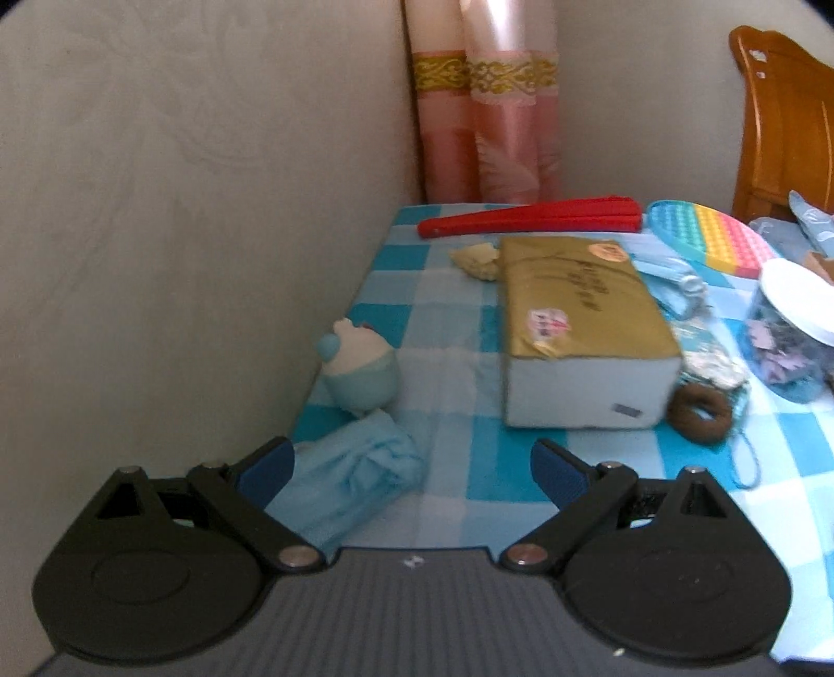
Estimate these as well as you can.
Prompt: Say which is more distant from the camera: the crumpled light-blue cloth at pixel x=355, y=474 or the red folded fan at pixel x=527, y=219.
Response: The red folded fan is further away.

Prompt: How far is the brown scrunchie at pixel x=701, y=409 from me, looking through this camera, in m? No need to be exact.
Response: That's 0.19 metres.

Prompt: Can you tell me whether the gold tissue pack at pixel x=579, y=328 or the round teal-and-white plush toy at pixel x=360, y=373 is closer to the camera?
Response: The gold tissue pack, I think.

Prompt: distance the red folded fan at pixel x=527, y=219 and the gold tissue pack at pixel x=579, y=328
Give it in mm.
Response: About 267 millimetres, straight-line.

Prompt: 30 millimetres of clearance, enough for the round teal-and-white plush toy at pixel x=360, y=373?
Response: No

